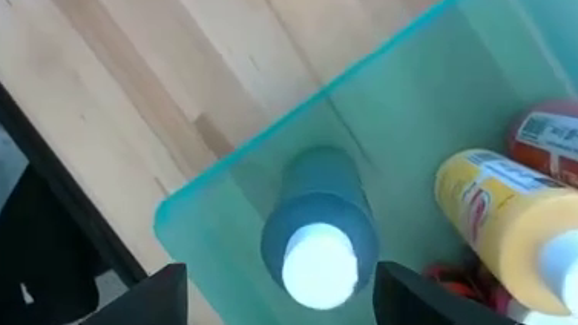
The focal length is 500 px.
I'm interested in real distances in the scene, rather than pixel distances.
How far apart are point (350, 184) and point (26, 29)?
9.99 inches

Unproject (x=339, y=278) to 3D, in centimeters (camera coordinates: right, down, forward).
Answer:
(1.8, 4.2, 18.2)

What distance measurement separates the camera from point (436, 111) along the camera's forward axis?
1.072ft

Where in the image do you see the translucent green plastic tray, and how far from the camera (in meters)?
(477,69), 0.321 meters

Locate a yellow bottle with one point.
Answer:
[531,223]

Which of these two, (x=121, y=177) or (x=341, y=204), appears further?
(x=121, y=177)

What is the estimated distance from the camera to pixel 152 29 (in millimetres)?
333

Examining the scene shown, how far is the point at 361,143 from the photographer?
1.094 ft

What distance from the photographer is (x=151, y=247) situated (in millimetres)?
359

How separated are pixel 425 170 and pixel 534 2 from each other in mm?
113

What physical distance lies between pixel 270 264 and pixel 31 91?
0.245 metres

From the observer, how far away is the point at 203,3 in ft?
1.075

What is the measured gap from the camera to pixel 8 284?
64.9 cm

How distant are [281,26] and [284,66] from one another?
25 millimetres

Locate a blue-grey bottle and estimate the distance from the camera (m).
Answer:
(316,247), 0.185 m

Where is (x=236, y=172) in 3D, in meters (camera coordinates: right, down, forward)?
(-0.036, 0.007, 0.343)

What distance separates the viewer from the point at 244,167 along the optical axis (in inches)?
13.47

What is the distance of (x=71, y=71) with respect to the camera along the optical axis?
34.2 cm

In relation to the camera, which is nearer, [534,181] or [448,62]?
[534,181]

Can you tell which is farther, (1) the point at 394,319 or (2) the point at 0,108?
(2) the point at 0,108
